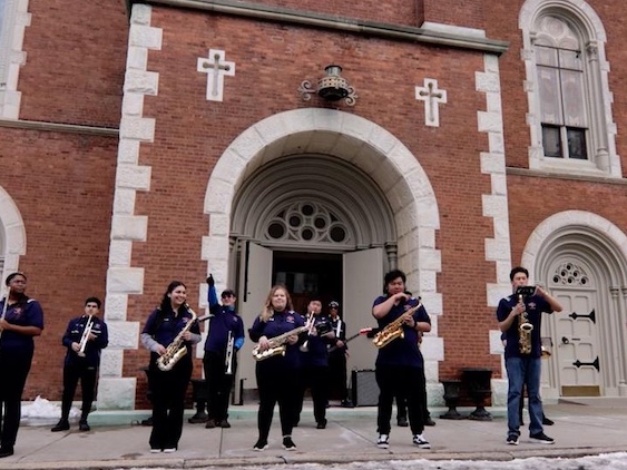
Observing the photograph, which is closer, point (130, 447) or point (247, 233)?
point (130, 447)

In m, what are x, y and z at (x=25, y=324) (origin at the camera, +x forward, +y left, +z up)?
(5.43, 2.68, -0.83)

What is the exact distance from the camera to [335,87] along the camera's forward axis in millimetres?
8910

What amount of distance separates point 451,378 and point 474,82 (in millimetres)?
4955

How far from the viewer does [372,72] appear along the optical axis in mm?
9491

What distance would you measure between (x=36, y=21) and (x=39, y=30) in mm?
185

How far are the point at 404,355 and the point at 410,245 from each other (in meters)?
3.85

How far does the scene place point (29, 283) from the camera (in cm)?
941

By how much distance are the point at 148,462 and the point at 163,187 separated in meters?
4.42

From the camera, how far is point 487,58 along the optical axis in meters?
10.0

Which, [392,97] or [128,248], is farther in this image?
[392,97]

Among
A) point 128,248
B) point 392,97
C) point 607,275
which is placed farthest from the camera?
point 607,275

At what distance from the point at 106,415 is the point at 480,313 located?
5.53m

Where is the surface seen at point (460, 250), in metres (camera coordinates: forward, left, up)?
(9.07, -2.32, -0.24)

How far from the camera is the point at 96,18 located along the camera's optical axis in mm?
10813

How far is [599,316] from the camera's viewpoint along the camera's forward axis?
11742 mm

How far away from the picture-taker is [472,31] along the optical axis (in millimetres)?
10114

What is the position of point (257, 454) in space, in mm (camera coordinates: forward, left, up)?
(5152, 495, -1962)

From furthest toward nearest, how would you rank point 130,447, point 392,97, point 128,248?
point 392,97, point 128,248, point 130,447

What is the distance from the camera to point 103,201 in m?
9.96

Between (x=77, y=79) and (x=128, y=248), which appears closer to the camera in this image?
(x=128, y=248)

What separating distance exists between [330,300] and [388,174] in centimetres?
293

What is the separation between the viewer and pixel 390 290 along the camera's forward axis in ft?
19.4
